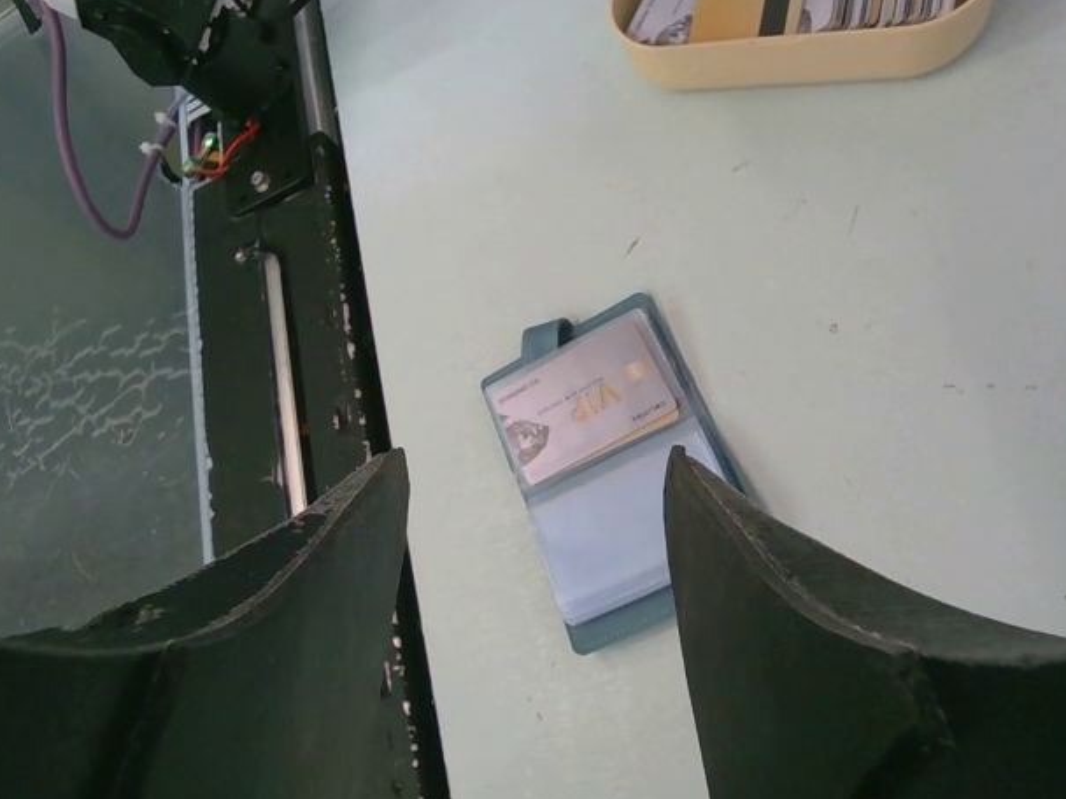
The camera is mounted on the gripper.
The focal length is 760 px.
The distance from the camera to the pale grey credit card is 38.7 cm.
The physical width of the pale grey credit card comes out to 5.6 cm.
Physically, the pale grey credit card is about 8.7 cm in length.
